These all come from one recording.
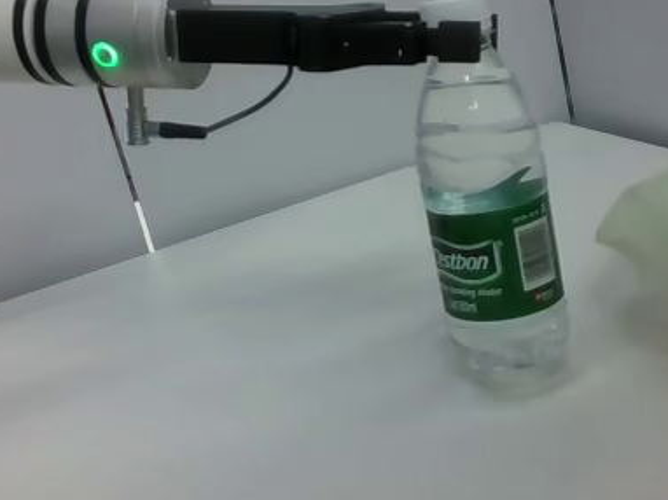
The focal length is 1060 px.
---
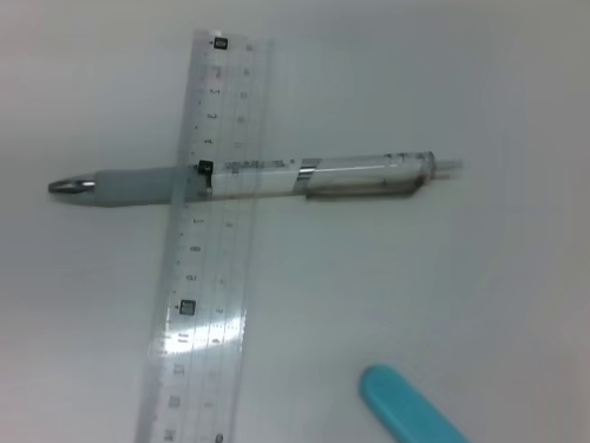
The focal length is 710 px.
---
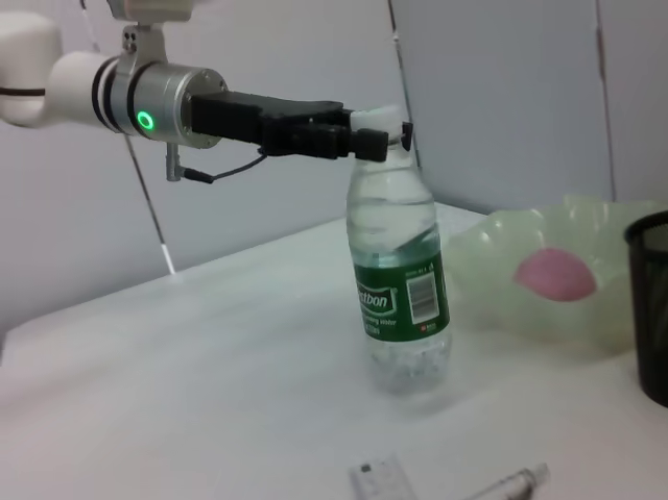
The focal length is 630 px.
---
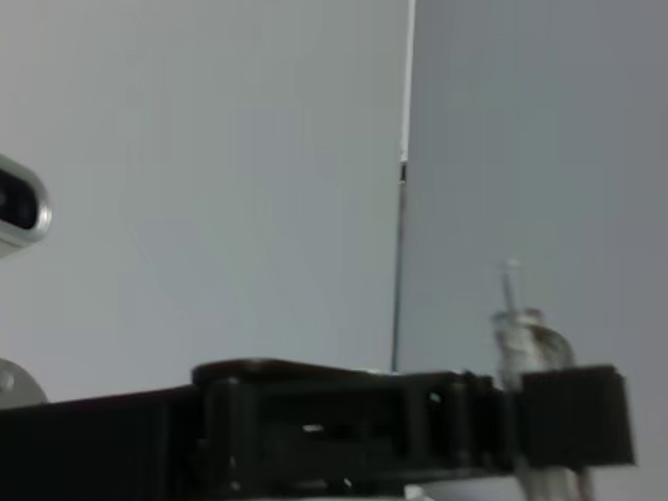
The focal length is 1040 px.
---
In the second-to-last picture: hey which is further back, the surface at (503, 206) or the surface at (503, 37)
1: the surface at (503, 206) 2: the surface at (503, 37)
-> 1
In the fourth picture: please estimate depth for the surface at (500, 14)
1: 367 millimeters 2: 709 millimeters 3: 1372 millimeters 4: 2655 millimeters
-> 2
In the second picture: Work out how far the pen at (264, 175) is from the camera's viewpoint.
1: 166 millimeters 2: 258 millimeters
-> 2
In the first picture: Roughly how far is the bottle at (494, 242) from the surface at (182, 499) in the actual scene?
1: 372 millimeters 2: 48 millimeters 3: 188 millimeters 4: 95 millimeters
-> 3
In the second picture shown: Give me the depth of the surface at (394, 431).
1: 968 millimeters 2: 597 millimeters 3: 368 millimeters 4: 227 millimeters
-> 4
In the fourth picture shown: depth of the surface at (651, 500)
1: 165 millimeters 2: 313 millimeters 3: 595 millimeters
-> 3
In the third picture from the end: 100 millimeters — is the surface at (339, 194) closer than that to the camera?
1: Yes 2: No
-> 2
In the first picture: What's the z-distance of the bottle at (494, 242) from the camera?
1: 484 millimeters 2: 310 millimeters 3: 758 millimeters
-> 1
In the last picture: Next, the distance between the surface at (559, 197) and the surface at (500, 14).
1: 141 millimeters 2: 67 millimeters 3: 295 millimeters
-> 1
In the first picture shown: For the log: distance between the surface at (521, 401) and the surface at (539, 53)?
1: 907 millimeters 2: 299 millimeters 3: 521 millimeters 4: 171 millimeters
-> 3
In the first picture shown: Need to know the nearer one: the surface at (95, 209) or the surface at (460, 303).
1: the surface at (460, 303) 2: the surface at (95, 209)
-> 1
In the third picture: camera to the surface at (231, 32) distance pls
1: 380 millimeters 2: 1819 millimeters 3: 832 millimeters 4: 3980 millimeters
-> 3
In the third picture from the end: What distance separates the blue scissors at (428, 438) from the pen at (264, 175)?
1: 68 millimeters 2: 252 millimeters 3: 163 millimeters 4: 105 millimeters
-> 4
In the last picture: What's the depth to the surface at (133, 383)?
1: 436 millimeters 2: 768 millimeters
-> 2
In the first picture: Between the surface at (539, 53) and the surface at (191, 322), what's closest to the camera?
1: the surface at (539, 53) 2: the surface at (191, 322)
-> 2
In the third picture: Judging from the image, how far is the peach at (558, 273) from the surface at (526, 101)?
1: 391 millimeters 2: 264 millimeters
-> 2
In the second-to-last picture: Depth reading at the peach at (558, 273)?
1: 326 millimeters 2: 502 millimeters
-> 2
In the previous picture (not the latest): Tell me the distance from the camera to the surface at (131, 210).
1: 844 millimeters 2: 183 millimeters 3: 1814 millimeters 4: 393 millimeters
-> 1
